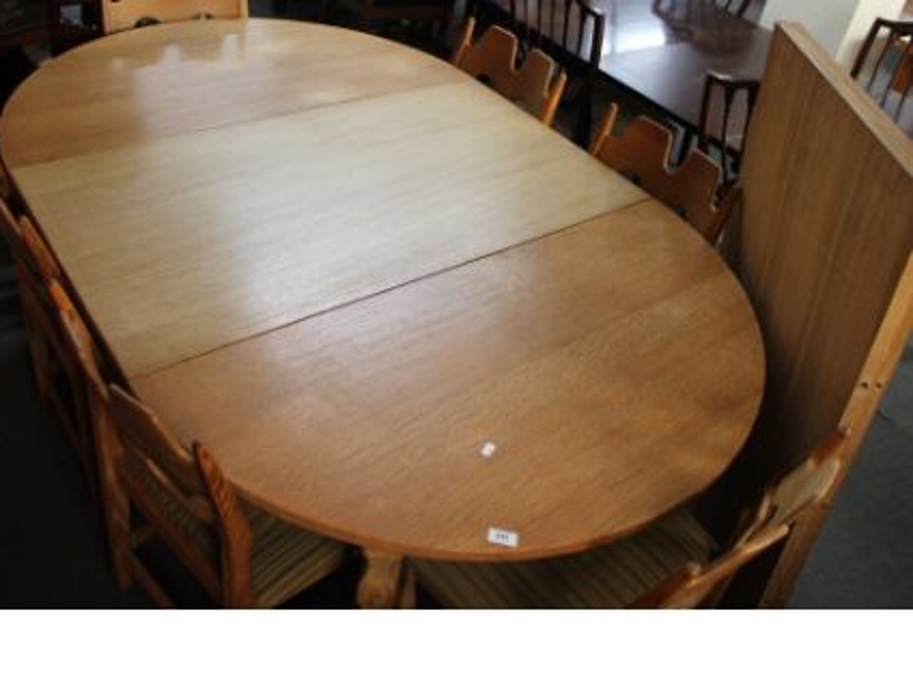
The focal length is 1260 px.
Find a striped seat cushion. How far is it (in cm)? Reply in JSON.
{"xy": [573, 571], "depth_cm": 189.0}
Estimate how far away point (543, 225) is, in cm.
220.8
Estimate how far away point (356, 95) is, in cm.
261.1
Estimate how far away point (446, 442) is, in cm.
174.6
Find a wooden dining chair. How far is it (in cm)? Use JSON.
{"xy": [642, 558], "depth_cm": 191.7}
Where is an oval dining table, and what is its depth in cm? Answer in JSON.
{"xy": [382, 291], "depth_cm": 199.5}
